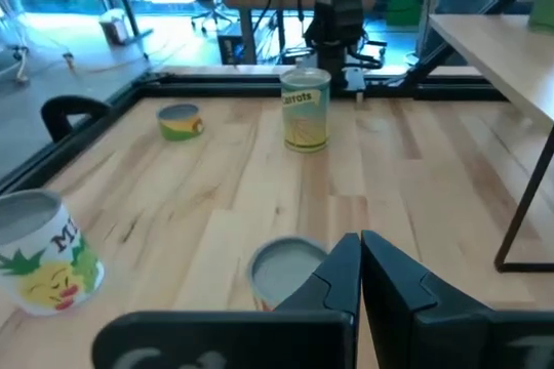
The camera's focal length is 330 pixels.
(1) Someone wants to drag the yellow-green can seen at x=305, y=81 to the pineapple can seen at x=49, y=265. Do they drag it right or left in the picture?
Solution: Left.
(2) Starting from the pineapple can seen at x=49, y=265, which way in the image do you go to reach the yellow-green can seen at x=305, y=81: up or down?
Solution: Up.
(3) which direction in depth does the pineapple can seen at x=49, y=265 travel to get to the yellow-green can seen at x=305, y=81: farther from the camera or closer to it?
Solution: Farther.
